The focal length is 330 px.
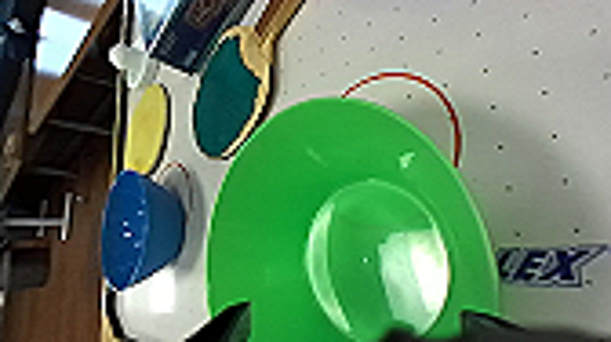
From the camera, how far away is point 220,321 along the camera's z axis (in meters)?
0.098

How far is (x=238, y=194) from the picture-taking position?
27.2cm

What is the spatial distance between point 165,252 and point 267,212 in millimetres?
208

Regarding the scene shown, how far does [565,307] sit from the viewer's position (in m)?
0.165

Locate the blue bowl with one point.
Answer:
(140, 227)

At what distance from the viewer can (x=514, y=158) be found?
0.613 ft

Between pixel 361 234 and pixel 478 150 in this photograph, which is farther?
pixel 361 234

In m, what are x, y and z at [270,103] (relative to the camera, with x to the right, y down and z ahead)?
(-0.036, -0.071, 0.348)

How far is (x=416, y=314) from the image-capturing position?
0.213 m

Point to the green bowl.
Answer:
(354, 227)

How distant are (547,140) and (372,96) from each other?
119 millimetres

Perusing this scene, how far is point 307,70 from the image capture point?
1.035 ft

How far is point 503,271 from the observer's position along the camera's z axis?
18.5 centimetres

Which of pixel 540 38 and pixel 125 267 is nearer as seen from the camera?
pixel 540 38

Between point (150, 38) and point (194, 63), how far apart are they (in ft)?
0.189

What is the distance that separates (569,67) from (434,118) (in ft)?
0.242

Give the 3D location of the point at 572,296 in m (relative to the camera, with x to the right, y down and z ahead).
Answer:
(0.133, 0.063, 0.163)

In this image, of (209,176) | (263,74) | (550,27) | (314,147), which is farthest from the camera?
(209,176)

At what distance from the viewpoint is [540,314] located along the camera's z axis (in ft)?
0.562
